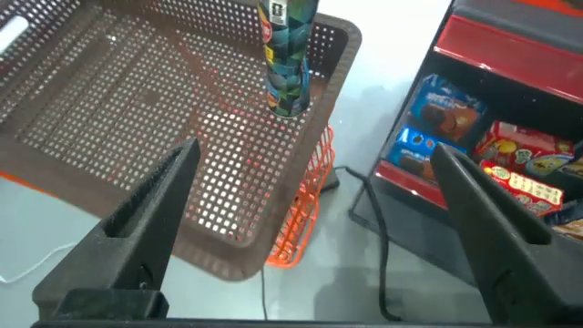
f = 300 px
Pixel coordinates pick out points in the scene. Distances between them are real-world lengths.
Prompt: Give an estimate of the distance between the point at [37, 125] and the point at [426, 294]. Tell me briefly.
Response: My estimate is 1127 mm.

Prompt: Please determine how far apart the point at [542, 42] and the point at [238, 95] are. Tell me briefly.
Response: ~357 mm

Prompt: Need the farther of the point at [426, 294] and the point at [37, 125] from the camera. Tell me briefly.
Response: The farther one is the point at [426, 294].

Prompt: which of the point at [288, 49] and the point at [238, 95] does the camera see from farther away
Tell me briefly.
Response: The more distant is the point at [238, 95].

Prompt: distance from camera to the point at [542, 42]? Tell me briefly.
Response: I'd say 293 mm.

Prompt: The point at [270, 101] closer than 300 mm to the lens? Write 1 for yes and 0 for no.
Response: 0

